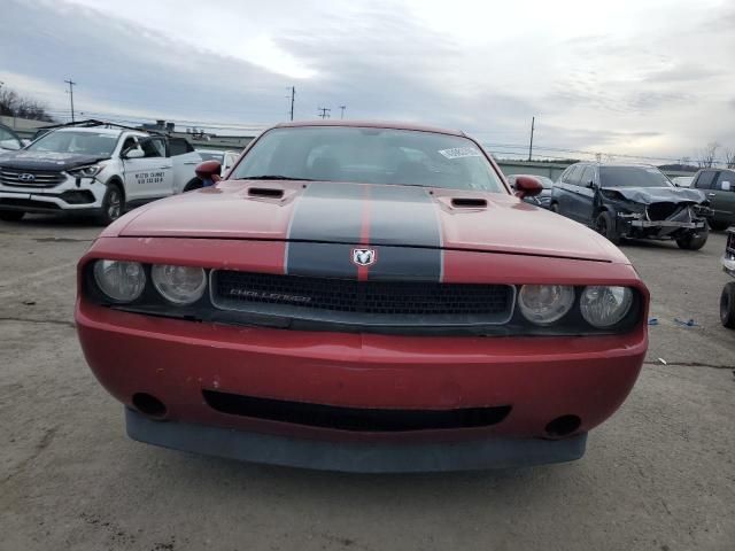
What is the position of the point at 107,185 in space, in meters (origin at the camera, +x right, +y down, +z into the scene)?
(-4.19, -1.45, 9.44)

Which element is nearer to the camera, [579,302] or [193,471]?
[579,302]

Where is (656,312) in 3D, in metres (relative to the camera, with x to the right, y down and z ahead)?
(2.70, 0.35, 5.47)

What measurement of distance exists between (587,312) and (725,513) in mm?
1010

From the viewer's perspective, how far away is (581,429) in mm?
1970

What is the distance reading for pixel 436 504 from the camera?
213cm

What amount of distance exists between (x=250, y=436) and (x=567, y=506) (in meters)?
1.20

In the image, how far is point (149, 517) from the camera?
198 cm

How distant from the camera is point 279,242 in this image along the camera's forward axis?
181 centimetres

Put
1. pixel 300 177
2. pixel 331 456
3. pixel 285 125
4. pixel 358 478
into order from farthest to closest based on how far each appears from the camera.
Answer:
pixel 285 125 > pixel 300 177 > pixel 358 478 > pixel 331 456

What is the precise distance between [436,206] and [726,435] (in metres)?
1.89

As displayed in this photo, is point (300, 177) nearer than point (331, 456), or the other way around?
point (331, 456)

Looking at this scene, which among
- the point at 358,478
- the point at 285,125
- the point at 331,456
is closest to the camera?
the point at 331,456

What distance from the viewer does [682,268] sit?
338 inches

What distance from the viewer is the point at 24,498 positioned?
6.73 feet

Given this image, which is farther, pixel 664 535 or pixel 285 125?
pixel 285 125

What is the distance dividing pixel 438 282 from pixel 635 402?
2.02 m

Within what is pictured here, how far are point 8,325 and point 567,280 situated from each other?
376 centimetres

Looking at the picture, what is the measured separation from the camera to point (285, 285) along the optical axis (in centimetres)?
183

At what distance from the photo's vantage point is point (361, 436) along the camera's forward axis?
1.84 m

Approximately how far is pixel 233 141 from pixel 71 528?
55118 mm

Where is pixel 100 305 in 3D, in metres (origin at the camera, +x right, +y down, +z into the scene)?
(-0.88, 0.10, 1.93)

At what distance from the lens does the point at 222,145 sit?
1863 inches
